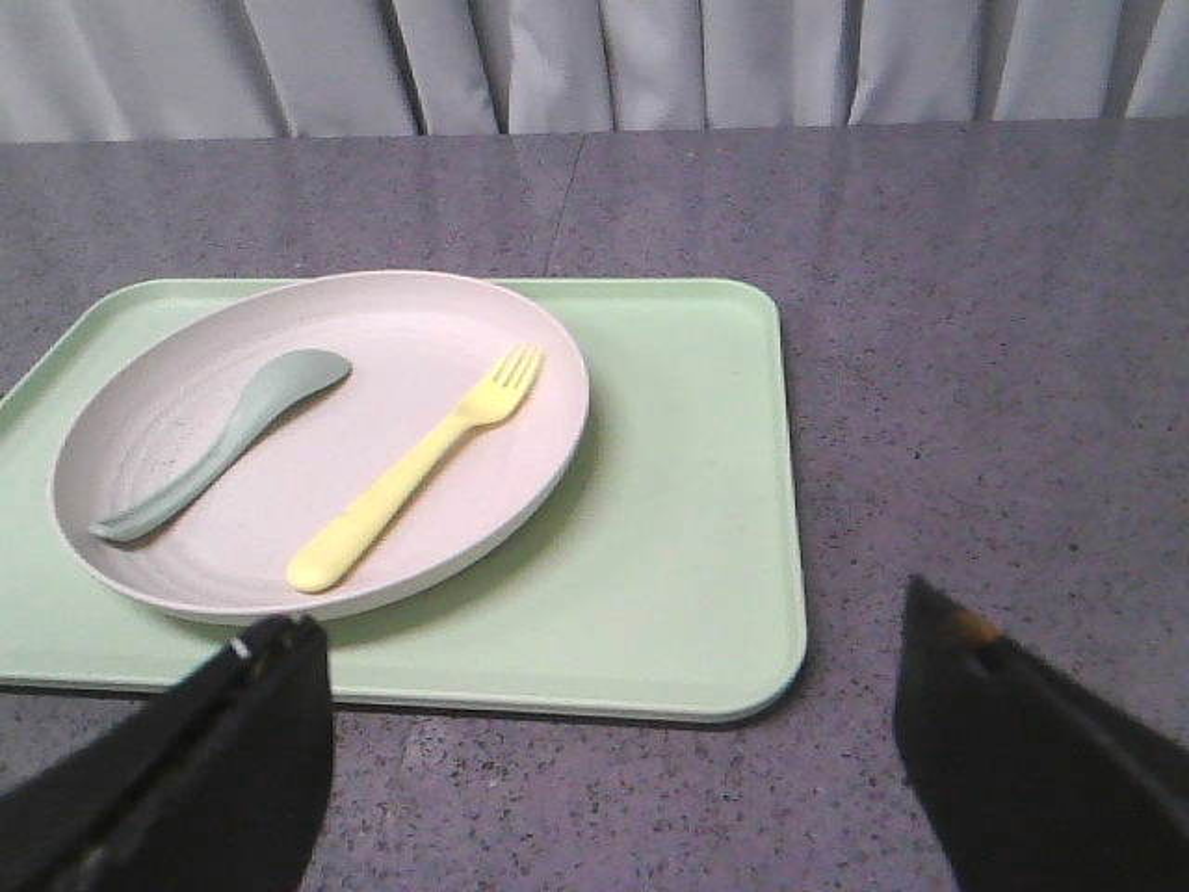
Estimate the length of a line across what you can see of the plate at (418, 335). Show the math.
Real size ≈ 21.6 cm
Edge pixels: (61, 536), (581, 362)
Apparent size = sqrt((581 - 61)^2 + (536 - 362)^2) = 548 px
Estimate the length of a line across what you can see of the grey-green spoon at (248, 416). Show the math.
Real size ≈ 13.2 cm
Edge pixels: (102, 537), (328, 351)
Apparent size = sqrt((328 - 102)^2 + (537 - 351)^2) = 293 px
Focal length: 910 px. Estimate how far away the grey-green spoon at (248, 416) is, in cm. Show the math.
Depth = focal length * real size / apparent size = 910 * 13.2 / 293 = 41.0 cm
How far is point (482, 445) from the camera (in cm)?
41.4
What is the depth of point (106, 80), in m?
0.721
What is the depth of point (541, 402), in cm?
42.9
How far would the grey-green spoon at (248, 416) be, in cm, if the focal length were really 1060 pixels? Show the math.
Depth = focal length * real size / apparent size = 1060 * 13.2 / 293 = 47.8 cm
